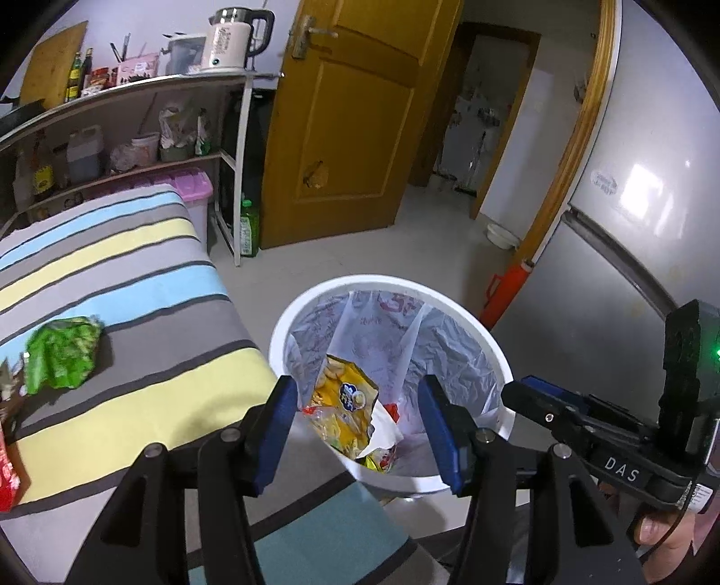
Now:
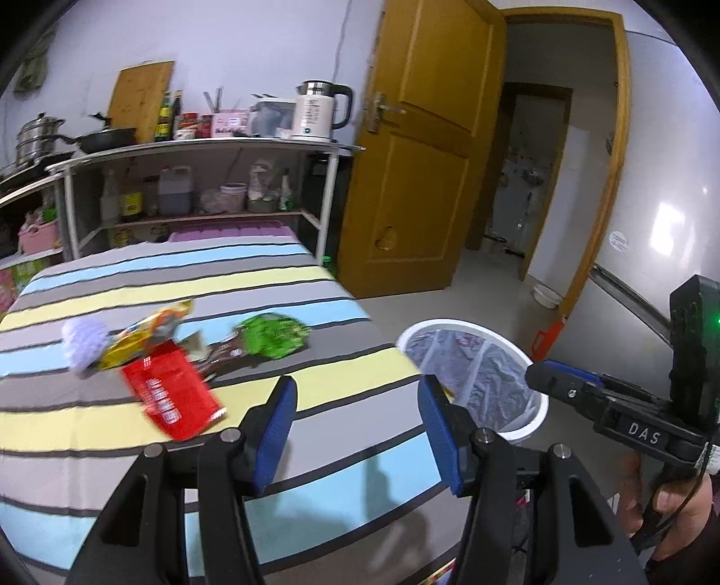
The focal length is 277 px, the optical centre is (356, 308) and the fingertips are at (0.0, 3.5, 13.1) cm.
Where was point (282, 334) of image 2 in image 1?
[72, 350]
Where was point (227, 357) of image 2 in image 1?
[18, 398]
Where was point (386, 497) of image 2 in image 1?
out of view
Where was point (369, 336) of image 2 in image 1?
[209, 331]
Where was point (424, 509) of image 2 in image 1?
out of view
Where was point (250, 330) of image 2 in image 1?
[31, 354]
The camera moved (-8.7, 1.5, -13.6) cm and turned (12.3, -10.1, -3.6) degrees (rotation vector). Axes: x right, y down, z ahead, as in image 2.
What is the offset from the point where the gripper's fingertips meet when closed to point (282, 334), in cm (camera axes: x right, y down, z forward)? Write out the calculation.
Same point in image 1: (72, 350)
Lens distortion: too large to triangulate
Depth by eye: about 25.6 cm
Right of the camera: about -7.0 cm
Down from the camera: about 2.4 cm
From the fingertips = (right, down, depth) - fingertips = (-7.0, 2.4, 25.6) - (0.0, 3.5, 13.1) = (-7.0, -1.1, 12.5) cm
Would the fingertips close on that exact spot? no
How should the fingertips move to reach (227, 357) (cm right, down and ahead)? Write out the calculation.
Same point in image 1: (18, 398)
Lens distortion: too large to triangulate
Depth by eye: about 21.8 cm
Right of the camera: about -11.1 cm
Down from the camera: about 4.2 cm
From the fingertips = (right, down, depth) - fingertips = (-11.1, 4.2, 21.8) - (0.0, 3.5, 13.1) = (-11.1, 0.7, 8.7) cm
Would the fingertips close on that exact spot? no
